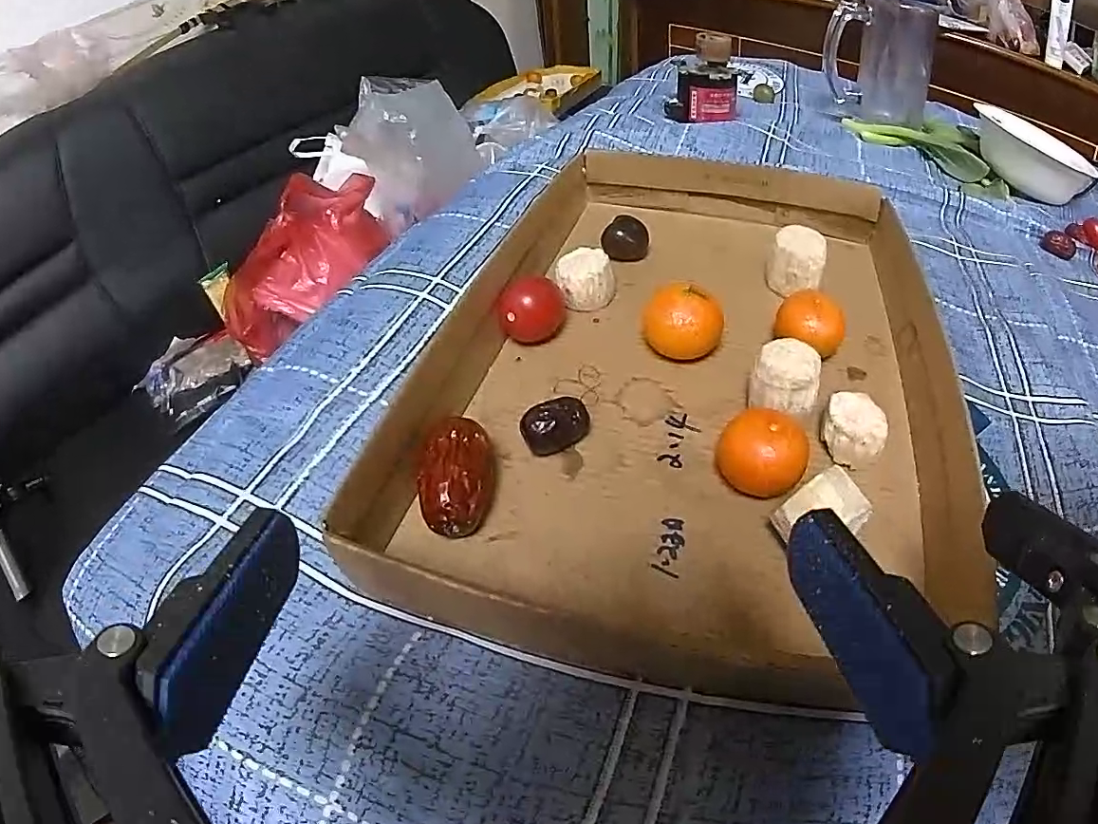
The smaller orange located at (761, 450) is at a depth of 7 inches.
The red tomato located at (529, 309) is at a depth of 10 inches.
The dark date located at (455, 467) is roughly 1 inch across.
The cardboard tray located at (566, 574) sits 7 inches from the camera.
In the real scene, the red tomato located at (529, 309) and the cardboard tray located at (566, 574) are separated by 5 inches, point to point.
